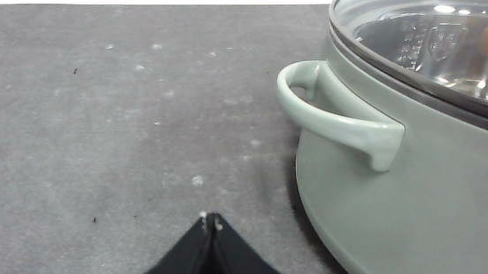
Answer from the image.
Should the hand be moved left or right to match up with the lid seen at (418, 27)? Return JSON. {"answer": "right"}
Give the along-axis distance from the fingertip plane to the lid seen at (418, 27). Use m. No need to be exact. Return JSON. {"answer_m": 0.20}
